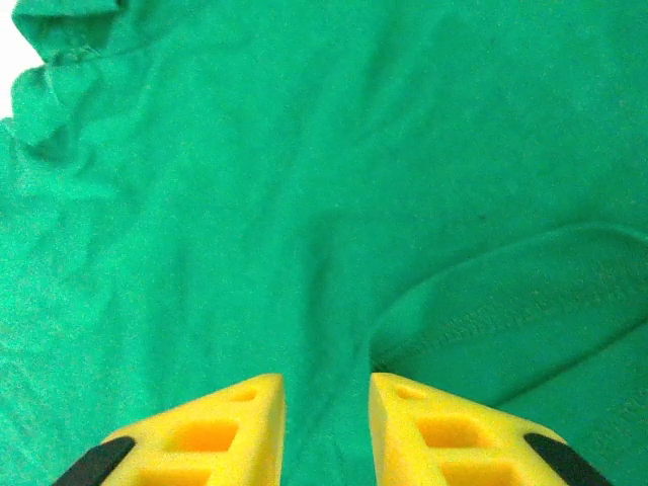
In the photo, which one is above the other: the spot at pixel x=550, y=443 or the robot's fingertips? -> The robot's fingertips.
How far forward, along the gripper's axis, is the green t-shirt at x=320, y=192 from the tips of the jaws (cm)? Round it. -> 6 cm.
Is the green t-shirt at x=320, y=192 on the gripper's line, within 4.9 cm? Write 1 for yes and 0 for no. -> 1
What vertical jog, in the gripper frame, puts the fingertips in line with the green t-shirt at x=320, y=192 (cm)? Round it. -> Up by 3 cm.
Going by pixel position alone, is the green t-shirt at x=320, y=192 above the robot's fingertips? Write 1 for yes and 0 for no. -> 1.
